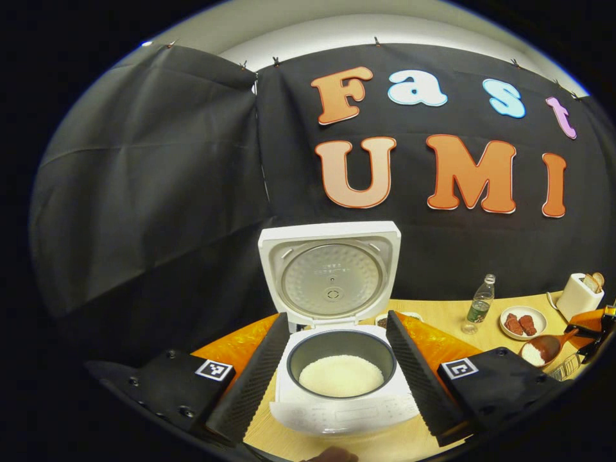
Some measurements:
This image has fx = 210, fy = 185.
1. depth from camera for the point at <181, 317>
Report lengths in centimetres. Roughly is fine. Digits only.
54
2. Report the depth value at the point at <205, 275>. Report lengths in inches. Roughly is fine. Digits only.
26
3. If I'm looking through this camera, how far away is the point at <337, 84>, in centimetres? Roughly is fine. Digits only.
69
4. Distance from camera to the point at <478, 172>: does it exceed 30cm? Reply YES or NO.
YES
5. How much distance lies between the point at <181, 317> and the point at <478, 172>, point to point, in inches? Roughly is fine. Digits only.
46
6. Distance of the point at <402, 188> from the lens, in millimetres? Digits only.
680
